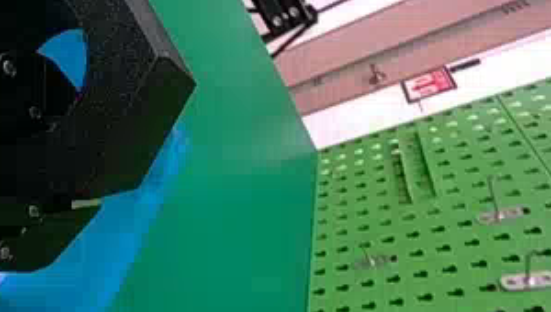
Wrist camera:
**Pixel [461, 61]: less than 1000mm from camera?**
No.

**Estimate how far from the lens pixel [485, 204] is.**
Roughly 787mm.

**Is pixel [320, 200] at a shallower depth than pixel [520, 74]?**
Yes.

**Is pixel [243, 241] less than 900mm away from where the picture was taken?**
Yes.

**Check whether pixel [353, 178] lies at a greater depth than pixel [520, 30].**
No.

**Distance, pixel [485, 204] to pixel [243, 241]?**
About 489mm, straight-line.

